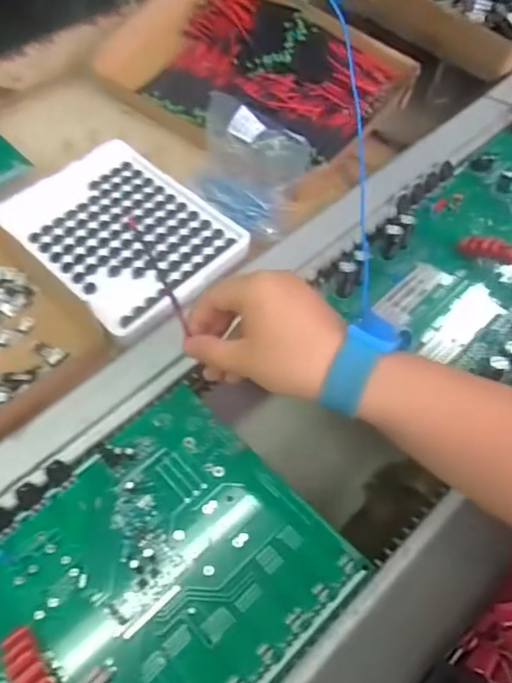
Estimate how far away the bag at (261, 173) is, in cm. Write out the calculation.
Opposite edges: (207, 105), (311, 165)
Real size ≈ 11.0 cm
Apparent size = √((311 - 207)² + (165 - 105)²) = 120 px
Focal length ≈ 520 px
Distance = focal length · real size / apparent size = 520 · 11.0 / 120 = 47.7 cm
